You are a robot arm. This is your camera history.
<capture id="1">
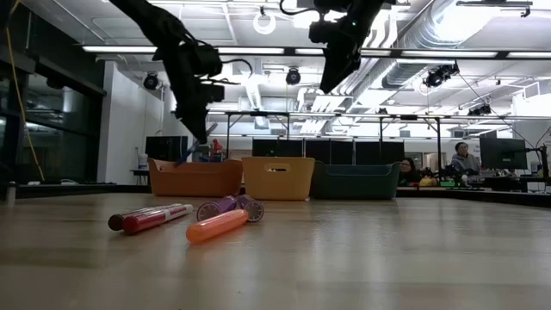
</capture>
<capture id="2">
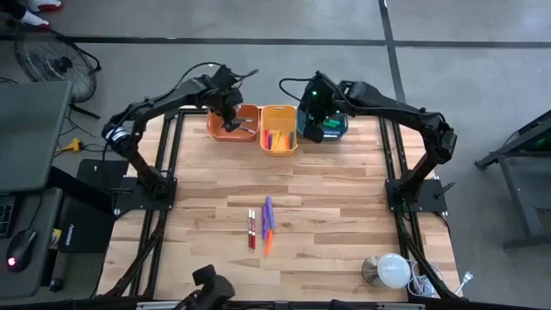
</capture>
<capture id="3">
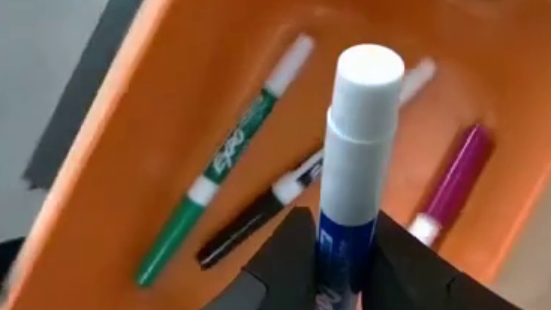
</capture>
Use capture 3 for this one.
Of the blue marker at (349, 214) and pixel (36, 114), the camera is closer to the blue marker at (349, 214).
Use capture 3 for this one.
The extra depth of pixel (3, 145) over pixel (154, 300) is 92.7 cm.
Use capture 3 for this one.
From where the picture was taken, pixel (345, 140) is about 7.5 cm away.
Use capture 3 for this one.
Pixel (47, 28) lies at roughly 114.2 cm from the camera.
